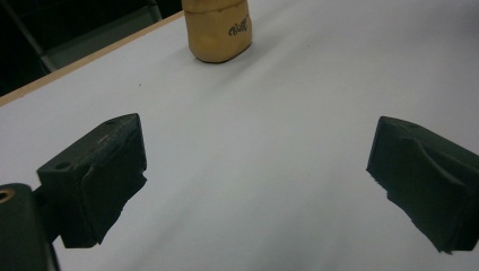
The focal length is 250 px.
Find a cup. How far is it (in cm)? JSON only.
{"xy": [218, 28], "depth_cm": 27.3}
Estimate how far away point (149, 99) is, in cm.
26.8
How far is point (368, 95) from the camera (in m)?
0.22
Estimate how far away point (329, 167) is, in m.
0.17
